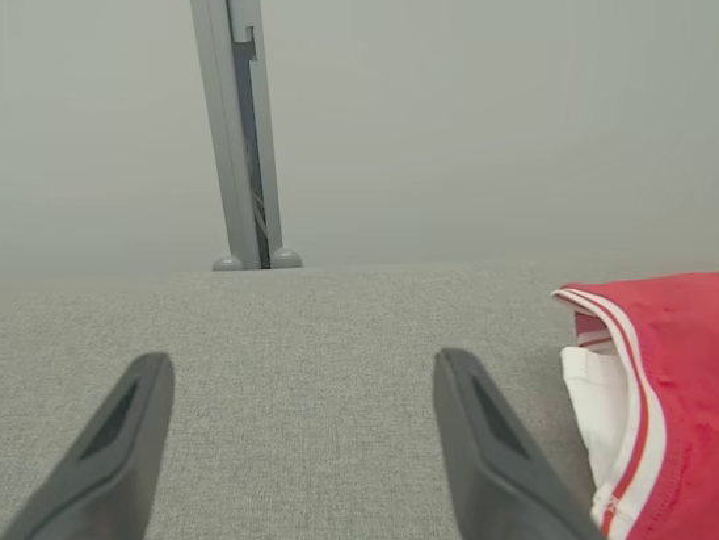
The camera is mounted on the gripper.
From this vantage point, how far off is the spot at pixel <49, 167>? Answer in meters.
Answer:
Around 0.743 meters.
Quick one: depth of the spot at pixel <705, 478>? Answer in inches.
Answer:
Around 9.4 inches.
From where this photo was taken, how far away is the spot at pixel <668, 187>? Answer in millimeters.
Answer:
Around 787 millimeters.
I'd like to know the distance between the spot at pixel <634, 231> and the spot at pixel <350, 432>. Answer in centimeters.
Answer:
Around 60.7 centimeters.
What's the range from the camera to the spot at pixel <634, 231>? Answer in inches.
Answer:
Around 32.0 inches.
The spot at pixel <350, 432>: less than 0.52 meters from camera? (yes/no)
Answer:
Yes.
